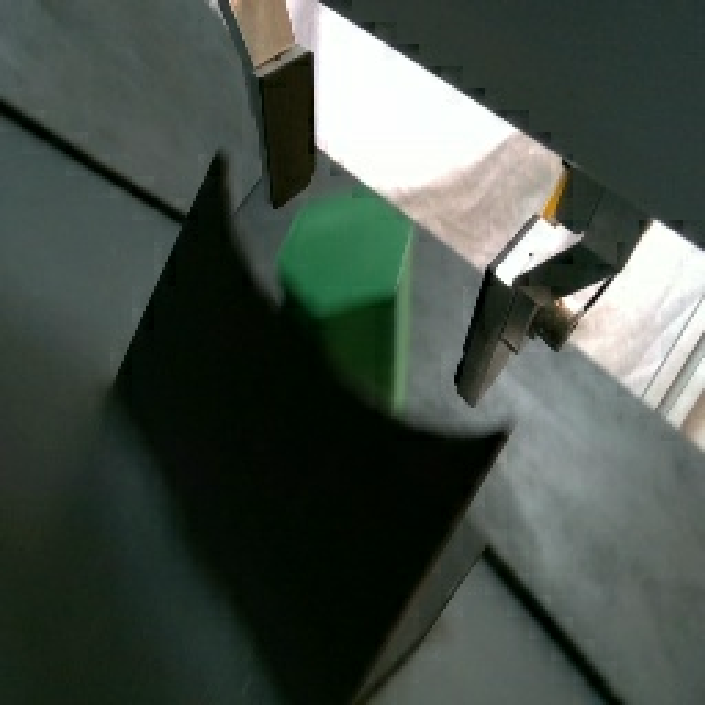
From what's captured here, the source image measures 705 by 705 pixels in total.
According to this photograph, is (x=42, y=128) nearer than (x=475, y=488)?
No

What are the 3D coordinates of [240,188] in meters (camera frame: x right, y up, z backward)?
(-0.122, 0.149, -0.511)

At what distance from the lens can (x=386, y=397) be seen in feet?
0.470

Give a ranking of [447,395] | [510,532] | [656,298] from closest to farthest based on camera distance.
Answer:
[510,532] → [447,395] → [656,298]

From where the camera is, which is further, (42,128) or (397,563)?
(42,128)

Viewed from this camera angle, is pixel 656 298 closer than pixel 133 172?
No

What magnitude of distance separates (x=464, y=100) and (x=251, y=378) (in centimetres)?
55.1

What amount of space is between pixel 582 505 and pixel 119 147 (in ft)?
1.445

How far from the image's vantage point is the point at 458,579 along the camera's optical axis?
0.176m

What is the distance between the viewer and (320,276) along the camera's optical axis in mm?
119

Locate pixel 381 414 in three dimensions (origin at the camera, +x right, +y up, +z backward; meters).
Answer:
(0.009, -0.011, -0.107)

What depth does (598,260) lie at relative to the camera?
0.094m

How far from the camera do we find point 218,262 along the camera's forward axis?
142mm

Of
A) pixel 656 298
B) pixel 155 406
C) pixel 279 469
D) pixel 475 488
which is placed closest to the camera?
pixel 475 488

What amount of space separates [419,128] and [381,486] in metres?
0.567

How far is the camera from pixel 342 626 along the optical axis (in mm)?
106

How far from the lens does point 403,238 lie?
0.123 m

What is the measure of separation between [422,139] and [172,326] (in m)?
0.523

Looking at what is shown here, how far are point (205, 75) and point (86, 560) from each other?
0.468 m

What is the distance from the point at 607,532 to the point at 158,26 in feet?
1.700

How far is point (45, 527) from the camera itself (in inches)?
3.85

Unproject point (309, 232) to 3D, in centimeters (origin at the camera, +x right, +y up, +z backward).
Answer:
(-1.0, 2.7, -12.8)

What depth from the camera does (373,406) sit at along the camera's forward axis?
0.356 feet
